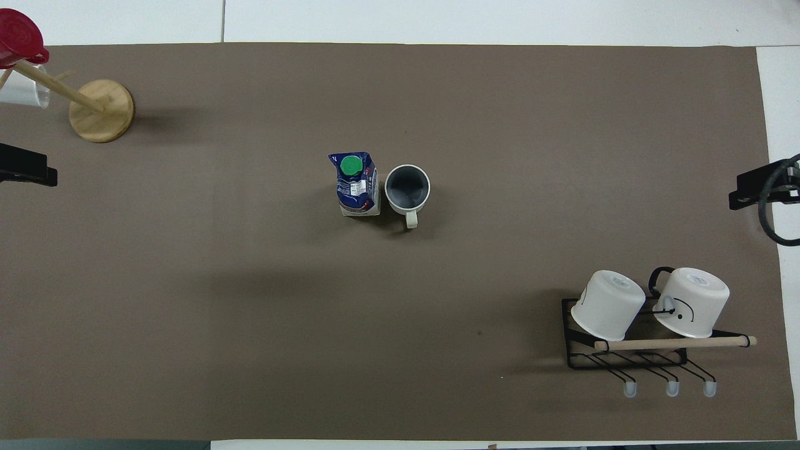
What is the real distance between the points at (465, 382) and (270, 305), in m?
0.407
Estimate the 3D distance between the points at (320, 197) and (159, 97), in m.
0.394
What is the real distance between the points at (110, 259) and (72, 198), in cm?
15.5
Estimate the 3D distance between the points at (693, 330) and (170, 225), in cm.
96.7
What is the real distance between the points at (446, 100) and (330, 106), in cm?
23.9
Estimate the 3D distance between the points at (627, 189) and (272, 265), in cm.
72.5
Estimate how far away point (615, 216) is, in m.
0.852
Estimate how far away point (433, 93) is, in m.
0.884
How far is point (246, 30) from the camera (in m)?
0.907
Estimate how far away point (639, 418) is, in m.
0.815
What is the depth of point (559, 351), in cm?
82.8
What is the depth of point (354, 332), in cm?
83.6
